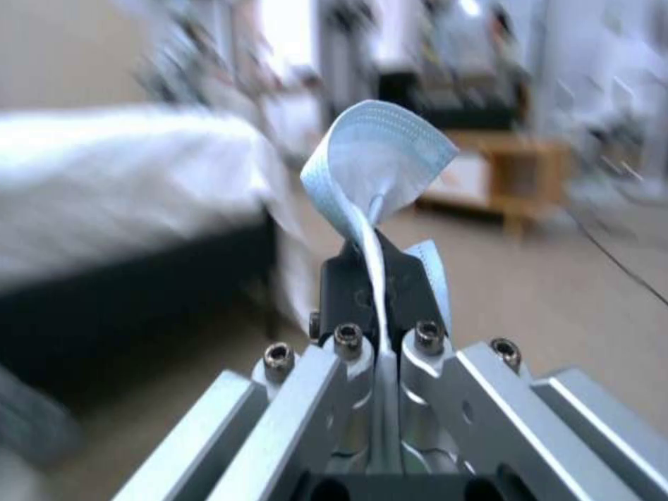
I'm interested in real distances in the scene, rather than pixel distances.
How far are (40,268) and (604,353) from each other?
151.0 centimetres

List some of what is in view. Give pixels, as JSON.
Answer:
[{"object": "pale blue face mask", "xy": [376, 152]}]

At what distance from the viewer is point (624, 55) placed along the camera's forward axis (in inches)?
119.10

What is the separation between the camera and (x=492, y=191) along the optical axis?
1.88m

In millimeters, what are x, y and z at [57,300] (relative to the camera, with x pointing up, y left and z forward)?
(-79, 583, 722)

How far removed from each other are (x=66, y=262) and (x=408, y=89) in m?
2.61

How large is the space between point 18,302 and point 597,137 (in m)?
3.86

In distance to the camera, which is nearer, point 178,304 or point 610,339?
point 178,304

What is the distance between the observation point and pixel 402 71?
280.3 cm

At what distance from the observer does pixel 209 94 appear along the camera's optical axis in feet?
9.52

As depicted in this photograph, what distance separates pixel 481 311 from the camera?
1343 millimetres

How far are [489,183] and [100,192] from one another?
5.818 ft

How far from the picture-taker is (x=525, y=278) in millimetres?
1577

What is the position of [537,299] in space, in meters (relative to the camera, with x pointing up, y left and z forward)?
(-0.152, -0.833, 1.403)

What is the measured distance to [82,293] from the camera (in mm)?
752

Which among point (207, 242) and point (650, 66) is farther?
point (650, 66)

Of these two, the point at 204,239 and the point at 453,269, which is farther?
the point at 453,269

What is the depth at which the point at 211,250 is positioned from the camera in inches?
36.57
